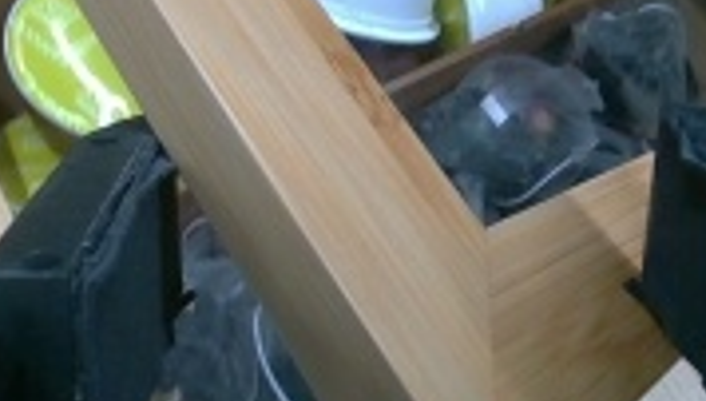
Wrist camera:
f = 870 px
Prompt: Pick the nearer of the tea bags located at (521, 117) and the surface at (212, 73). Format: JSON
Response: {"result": "surface at (212, 73)"}

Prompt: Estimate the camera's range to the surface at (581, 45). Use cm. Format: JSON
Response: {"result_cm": 23.6}

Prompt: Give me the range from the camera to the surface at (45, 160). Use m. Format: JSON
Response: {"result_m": 0.216}

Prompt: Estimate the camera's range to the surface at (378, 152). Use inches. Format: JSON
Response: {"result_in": 3.8}

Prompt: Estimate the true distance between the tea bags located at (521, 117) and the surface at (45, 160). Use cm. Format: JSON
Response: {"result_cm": 12.3}

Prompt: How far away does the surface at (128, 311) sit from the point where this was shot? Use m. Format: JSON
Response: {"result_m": 0.079}

